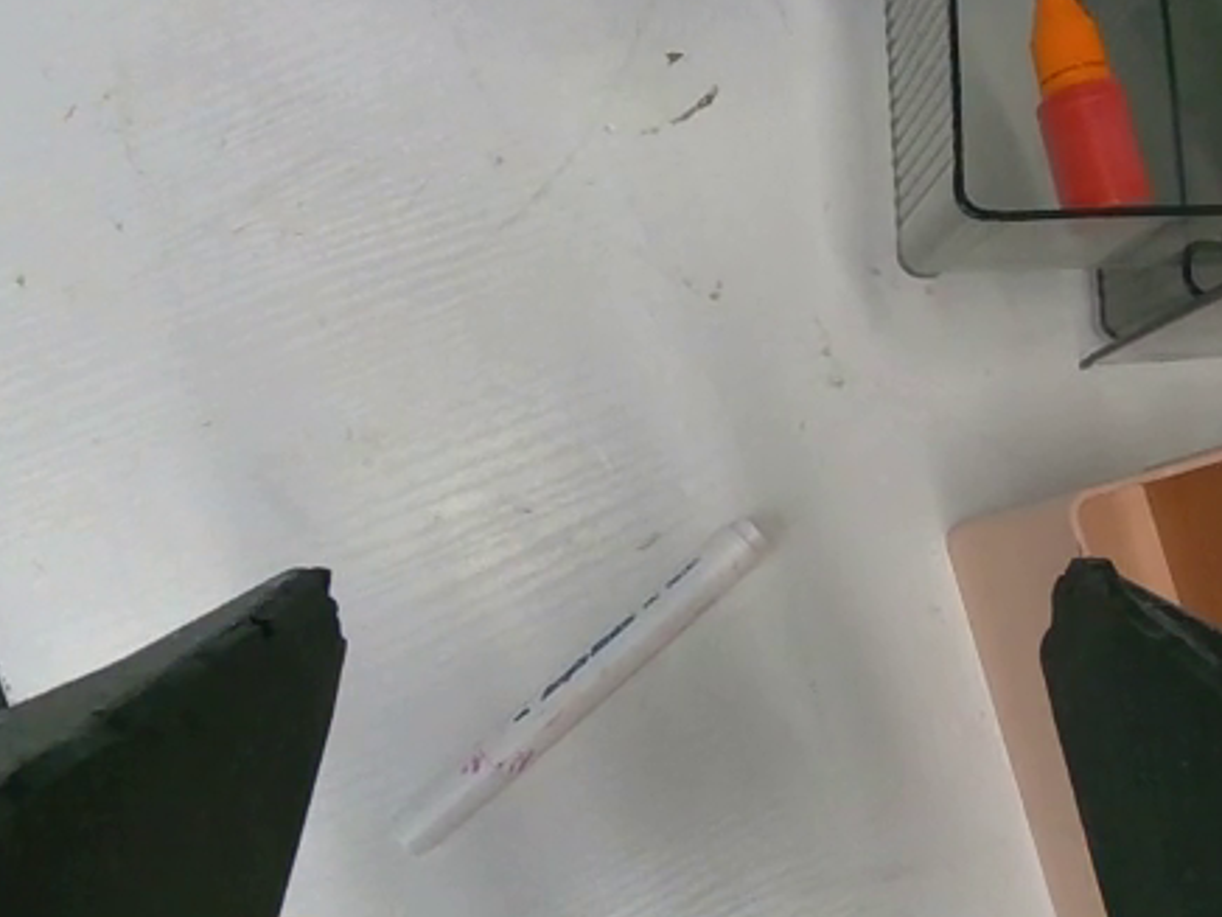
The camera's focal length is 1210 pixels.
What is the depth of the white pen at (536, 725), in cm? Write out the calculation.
Physical span ≈ 12.4 cm
Endpoints: (402, 843), (759, 531)
Span in the image = √((759 - 402)² + (843 - 531)²) = 474 px
Depth = focal length · physical span / span in the image = 1210 · 12.4 / 474 = 31.7 cm
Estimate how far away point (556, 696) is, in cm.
32.1
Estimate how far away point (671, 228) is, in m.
0.348
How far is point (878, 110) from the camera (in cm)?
36.1
